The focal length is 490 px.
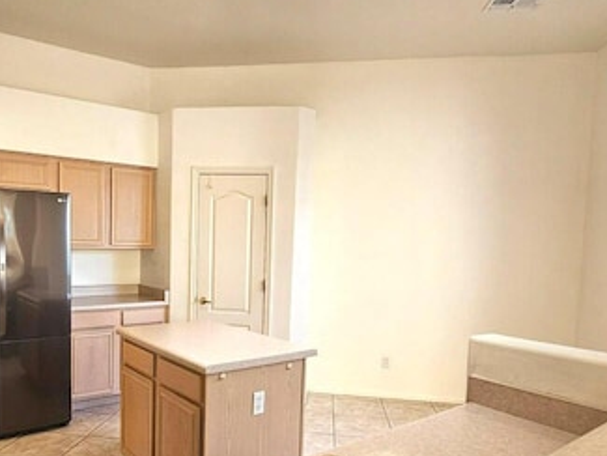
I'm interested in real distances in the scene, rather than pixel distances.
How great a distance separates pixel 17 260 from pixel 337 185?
2673 millimetres

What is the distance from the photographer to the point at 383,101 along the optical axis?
4.48 meters

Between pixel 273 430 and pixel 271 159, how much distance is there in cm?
241

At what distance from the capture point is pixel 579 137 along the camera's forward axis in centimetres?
426

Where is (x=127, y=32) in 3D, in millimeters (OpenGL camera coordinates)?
(-1369, 1496, -3789)

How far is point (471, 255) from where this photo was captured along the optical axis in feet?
14.4

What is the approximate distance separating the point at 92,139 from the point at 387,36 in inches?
96.7

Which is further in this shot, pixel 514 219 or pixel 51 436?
pixel 514 219

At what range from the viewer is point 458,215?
4402 millimetres

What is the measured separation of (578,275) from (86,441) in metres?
3.94

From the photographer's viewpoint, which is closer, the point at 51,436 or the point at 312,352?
the point at 312,352

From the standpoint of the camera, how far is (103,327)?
3661mm

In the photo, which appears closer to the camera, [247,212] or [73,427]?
[73,427]

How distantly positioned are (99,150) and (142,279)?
1.24 meters

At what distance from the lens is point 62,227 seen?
10.8ft

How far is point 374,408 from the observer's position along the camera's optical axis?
13.6 feet

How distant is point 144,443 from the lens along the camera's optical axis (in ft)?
8.05

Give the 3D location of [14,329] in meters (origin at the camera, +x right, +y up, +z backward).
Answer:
(-1.93, -0.68, -3.02)

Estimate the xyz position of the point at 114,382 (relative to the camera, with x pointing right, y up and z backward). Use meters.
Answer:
(-1.51, -1.23, -3.68)

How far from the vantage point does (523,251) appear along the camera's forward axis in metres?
4.34

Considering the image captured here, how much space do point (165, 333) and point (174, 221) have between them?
1680 mm

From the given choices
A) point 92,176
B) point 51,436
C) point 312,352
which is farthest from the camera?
point 92,176

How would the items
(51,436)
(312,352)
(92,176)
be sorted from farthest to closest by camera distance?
1. (92,176)
2. (51,436)
3. (312,352)
